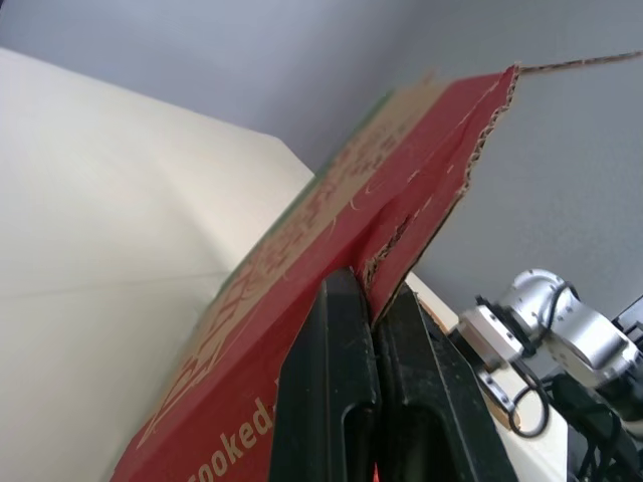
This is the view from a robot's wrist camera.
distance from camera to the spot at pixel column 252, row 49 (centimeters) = 81.9
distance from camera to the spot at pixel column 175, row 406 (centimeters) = 16.4
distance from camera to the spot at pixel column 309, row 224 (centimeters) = 16.1
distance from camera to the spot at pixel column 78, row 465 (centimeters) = 19.7
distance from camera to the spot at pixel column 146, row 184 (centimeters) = 43.8
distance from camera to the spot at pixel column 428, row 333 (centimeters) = 6.9
